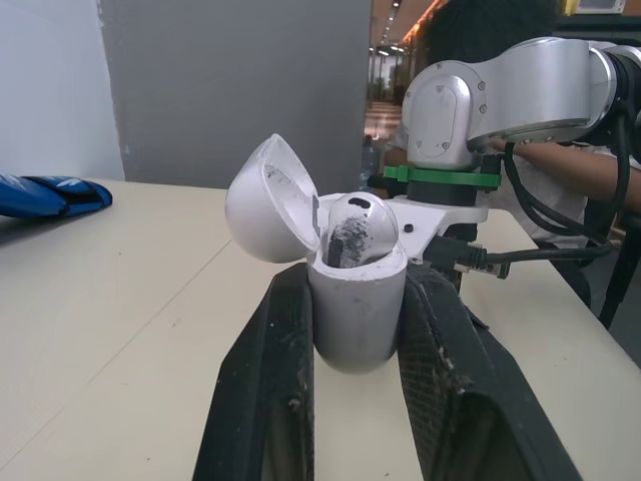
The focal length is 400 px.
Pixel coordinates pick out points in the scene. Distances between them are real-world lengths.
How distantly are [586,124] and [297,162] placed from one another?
21.7 centimetres

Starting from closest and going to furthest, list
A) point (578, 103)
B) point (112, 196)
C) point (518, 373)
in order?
point (518, 373), point (578, 103), point (112, 196)

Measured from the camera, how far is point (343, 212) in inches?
3.03

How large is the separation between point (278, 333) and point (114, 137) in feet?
2.927

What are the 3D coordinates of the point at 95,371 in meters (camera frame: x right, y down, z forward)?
(-0.153, 0.088, 0.265)

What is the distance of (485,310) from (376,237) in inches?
11.27

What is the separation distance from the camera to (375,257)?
77 mm

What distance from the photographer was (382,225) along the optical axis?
0.251 feet

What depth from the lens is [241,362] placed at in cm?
6.4

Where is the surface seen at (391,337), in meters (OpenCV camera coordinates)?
(0.014, 0.019, 0.080)

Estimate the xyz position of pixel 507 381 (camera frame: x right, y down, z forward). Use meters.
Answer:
(0.029, 0.022, 0.061)

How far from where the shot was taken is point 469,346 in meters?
0.064

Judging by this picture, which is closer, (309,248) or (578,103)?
(309,248)

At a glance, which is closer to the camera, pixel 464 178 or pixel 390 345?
pixel 390 345

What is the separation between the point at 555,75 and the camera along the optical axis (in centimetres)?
20.8

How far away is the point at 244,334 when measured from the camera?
68 millimetres

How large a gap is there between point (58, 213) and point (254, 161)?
1.778 ft

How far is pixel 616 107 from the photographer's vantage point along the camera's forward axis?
0.246 m

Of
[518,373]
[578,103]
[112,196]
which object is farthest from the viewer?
[112,196]

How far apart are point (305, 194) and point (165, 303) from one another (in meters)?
0.300

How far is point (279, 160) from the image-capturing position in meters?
0.084

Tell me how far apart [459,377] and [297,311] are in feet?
0.093

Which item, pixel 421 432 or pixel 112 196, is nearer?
pixel 421 432
